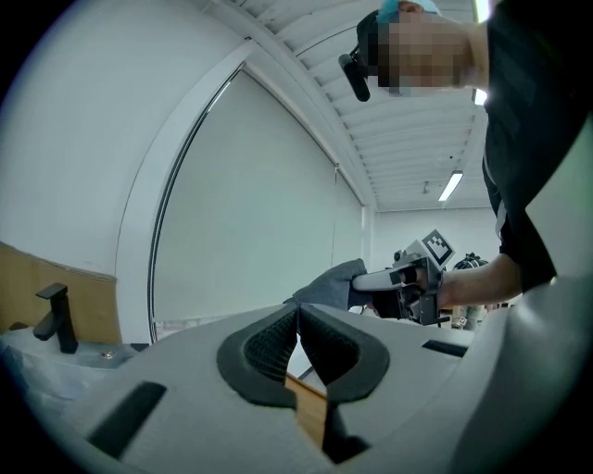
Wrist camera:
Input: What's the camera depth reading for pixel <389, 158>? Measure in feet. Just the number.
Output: 6.9
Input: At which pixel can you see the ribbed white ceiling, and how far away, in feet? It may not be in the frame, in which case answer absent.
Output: <408, 139>, 5.1ft
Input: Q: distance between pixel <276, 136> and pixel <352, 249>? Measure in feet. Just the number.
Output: 7.7
